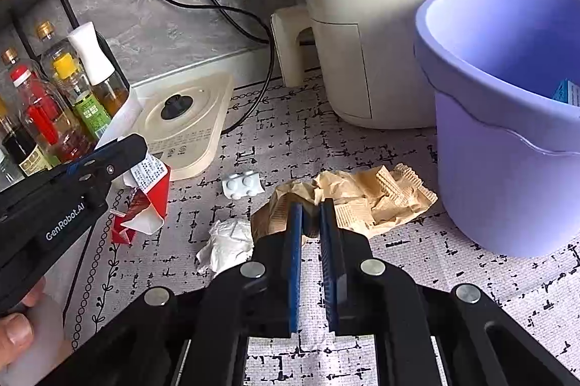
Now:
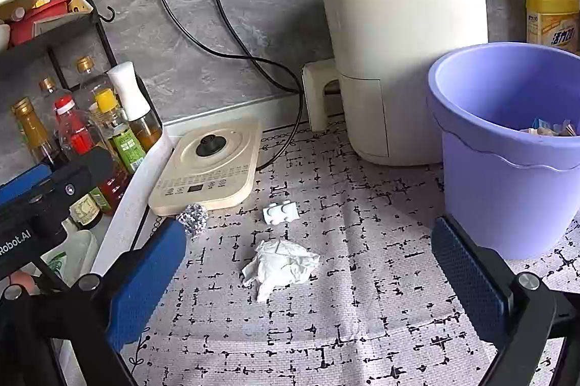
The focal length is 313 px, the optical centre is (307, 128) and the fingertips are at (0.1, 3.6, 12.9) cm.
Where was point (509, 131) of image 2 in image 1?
[525, 94]
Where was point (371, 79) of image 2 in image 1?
[347, 23]
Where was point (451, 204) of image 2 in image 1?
[445, 183]
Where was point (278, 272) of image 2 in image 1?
[232, 261]
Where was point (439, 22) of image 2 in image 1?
out of view
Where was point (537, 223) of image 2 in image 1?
[556, 219]
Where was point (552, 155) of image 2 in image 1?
out of view
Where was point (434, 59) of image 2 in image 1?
out of view
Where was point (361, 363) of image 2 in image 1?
[324, 380]
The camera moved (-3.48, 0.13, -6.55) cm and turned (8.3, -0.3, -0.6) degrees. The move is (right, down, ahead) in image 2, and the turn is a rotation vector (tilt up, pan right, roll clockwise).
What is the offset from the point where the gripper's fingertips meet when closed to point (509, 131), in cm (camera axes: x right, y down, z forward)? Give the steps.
In image 1: (525, 94)
Lens distortion: too large to triangulate
Estimated depth ≈ 16.9 cm
Right of the camera ≈ 12.9 cm
Down from the camera ≈ 0.2 cm
Offset = (right, down, depth) - fingertips = (12.9, 0.2, 16.9) - (0.1, 3.6, 12.9) = (12.8, -3.4, 4.0) cm
Between the fingers? no
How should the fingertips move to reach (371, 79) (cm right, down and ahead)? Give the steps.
In image 1: (347, 23)
Lens distortion: small
Corrected for the turn = (347, 23) rotated by (-8.3, 0.3, 0.6) degrees = (348, 72)
Parallax in x = 348 - 371 = -23 px
Pixels from centre = 348 - 307 = 41 px
Depth = (focal length * move right - pixels from centre * move ahead) / parallax = (313 * (-3.48) - 41 * (-6.55)) / (-23) = (-1089.24 - (-268.55)) / (-23) = -820.69 / (-23) = 35.7 cm
Right of the camera ≈ 7.5 cm
Down from the camera ≈ -5.7 cm
Offset = (right, down, depth) - fingertips = (7.5, -5.7, 35.7) - (0.1, 3.6, 12.9) = (7.4, -9.3, 22.8) cm
Between the fingers? no
